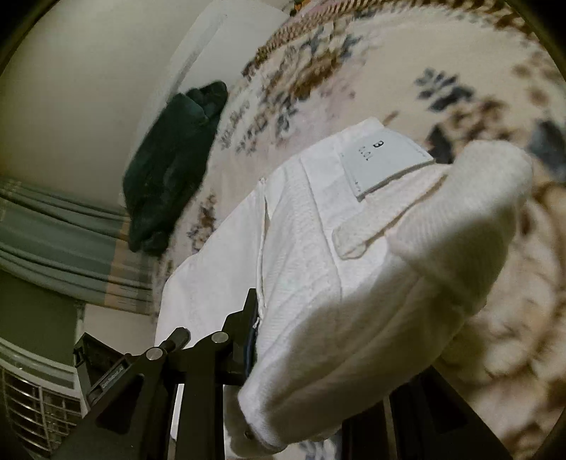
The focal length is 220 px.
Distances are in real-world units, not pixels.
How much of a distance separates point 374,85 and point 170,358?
0.363m

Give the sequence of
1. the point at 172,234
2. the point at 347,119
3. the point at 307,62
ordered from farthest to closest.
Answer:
the point at 172,234, the point at 307,62, the point at 347,119

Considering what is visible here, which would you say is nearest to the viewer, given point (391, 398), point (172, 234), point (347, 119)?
point (391, 398)

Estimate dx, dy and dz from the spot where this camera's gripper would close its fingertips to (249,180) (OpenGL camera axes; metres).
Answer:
(-0.074, 0.173, -0.357)

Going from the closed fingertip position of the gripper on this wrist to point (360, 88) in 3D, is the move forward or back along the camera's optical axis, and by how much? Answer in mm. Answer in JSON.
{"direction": "forward", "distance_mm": 127}

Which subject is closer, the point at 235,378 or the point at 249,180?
the point at 235,378

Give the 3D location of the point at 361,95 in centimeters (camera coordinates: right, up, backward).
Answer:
(11.8, 21.0, -25.3)

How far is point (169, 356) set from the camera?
0.234 feet

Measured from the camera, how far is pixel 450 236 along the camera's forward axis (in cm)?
5.2

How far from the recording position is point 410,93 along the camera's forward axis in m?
0.184

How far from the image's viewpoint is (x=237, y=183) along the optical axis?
54.1 cm

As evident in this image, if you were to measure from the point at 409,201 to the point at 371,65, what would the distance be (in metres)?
0.321

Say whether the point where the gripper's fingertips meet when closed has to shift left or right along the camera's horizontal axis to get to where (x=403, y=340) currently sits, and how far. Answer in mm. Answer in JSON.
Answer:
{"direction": "right", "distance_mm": 36}

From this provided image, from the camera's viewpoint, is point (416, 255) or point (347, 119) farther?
point (347, 119)

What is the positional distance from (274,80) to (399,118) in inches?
21.55

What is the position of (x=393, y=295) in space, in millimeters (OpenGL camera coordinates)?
(36, -18, -62)

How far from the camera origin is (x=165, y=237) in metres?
1.130

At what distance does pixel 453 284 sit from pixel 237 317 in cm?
8.9

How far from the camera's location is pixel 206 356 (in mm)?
68

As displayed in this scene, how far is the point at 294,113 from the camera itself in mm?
396

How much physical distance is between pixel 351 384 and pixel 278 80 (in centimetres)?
72.0

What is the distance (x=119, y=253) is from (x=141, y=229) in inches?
28.87

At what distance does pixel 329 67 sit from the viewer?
335 millimetres

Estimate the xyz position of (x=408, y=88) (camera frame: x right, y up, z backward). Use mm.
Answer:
(158, 188, -188)

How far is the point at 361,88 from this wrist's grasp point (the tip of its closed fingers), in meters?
0.314

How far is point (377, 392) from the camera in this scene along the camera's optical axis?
0.051 meters
